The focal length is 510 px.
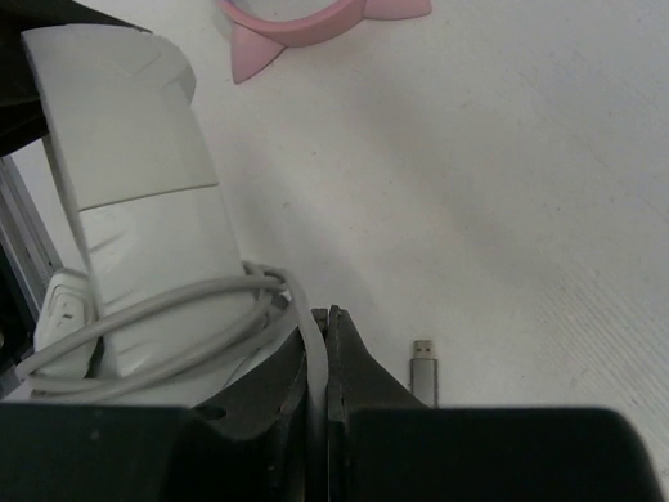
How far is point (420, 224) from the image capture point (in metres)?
0.351

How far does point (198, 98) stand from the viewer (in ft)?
1.479

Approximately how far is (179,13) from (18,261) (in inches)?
11.28

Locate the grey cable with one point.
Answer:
(183, 326)

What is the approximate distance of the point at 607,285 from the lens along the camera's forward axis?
0.978 ft

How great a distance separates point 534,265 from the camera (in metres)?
0.317

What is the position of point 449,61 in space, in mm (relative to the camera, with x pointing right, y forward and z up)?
(84, 367, 138)

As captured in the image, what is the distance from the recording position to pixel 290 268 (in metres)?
0.383

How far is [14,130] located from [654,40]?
1.184ft

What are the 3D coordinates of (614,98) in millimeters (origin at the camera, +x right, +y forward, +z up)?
(180, 318, 98)

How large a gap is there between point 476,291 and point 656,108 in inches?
6.28

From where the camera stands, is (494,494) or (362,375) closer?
(494,494)

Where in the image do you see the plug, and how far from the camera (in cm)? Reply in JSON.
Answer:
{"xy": [423, 367], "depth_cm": 32.9}

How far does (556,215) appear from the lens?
12.51 inches

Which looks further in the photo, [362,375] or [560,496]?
[362,375]

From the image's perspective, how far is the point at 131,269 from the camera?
0.157 m

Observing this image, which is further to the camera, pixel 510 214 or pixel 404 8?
pixel 404 8

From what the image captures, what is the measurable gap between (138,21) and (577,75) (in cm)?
40.6

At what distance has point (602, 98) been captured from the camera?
1.054 feet
